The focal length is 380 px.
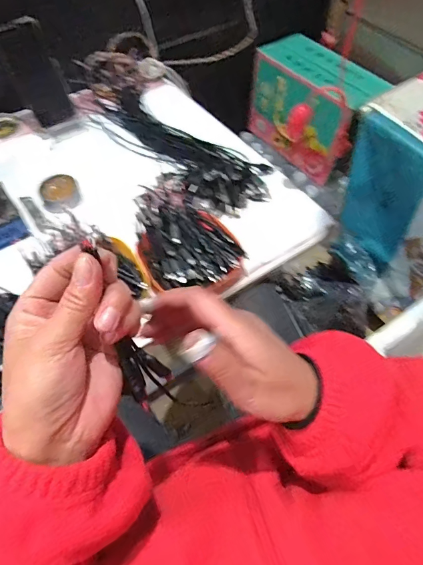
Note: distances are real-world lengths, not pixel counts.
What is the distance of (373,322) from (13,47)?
39.47 inches

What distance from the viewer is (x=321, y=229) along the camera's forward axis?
598 millimetres

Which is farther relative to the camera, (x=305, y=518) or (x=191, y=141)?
(x=191, y=141)

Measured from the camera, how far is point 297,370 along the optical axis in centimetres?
28.5

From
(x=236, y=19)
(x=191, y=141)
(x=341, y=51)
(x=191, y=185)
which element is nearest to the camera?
(x=191, y=185)

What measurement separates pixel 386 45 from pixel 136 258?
78.1 cm

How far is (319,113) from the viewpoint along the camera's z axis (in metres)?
0.934

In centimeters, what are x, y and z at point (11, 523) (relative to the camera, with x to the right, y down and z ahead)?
(-10.3, 12.4, 19.7)

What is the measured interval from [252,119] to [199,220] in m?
0.722

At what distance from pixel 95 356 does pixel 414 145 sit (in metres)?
0.690

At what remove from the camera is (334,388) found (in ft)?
0.919

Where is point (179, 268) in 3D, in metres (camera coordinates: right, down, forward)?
(-0.042, -0.018, 0.508)

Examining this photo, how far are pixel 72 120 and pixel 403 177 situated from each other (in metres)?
0.647

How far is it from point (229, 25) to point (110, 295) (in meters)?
0.912

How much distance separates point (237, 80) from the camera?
109.9cm

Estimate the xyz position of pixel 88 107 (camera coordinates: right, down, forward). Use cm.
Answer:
(-23.9, -33.8, 74.3)

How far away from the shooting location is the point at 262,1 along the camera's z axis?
0.979m

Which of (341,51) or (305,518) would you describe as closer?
(305,518)

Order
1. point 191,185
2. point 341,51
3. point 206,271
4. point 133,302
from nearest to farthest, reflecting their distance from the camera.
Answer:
point 133,302, point 206,271, point 191,185, point 341,51

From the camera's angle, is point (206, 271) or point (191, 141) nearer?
point (206, 271)

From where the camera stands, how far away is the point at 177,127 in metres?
0.732

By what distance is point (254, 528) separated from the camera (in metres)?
0.269

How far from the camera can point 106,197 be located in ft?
2.100
